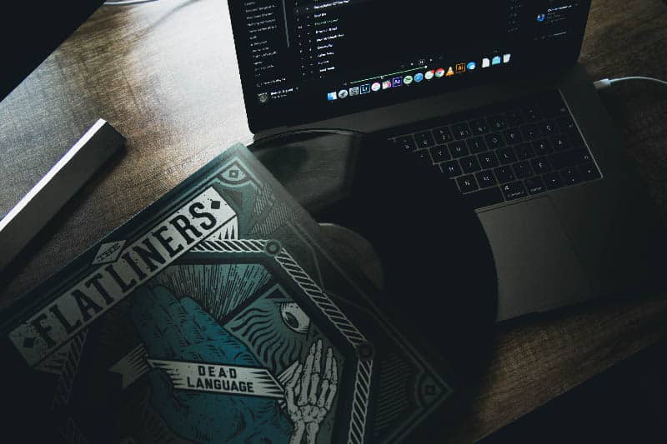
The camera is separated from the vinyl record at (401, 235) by 74.8 cm.
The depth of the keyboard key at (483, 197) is 75.3 cm.
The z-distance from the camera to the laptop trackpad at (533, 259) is 73.0 cm.
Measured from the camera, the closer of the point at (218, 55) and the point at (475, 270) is the point at (475, 270).
